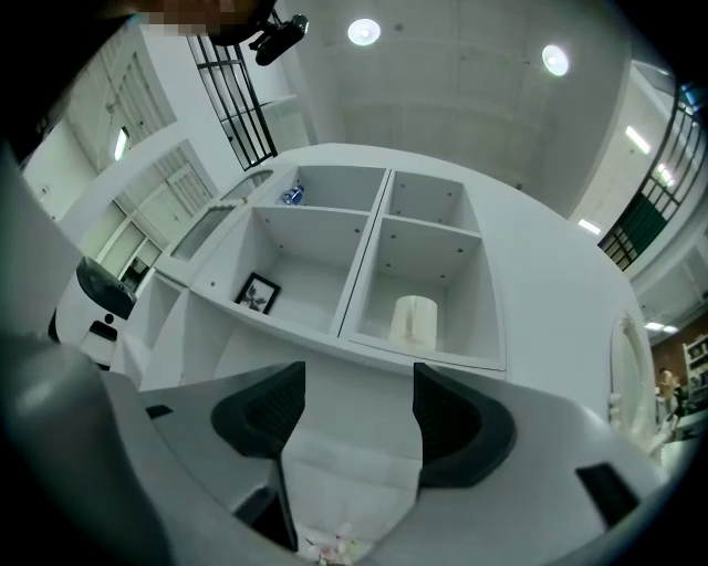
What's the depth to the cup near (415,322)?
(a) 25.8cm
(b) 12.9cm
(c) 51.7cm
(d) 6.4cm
(a)
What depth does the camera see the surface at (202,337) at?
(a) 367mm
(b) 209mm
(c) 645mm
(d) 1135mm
(a)
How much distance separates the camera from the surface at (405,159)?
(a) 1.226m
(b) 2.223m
(a)
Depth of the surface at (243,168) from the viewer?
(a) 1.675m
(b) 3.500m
(a)
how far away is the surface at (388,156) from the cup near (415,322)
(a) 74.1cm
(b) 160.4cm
(b)
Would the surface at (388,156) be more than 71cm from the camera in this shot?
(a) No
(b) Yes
(b)
